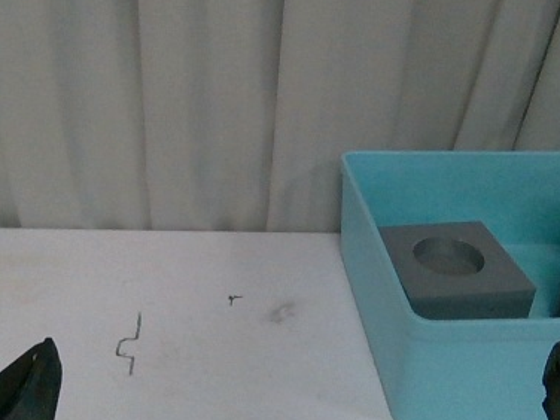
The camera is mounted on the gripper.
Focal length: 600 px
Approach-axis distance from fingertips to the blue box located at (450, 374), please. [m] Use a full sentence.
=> The forward offset of the blue box located at (450, 374) from the gripper's fingertips along the approach axis is 0.193 m.
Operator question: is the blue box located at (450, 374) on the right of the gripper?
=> yes
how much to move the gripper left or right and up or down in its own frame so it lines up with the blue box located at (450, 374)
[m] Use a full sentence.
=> The sideways and vertical offset from the gripper's axis to the blue box located at (450, 374) is 0.123 m to the right and 0.194 m down.
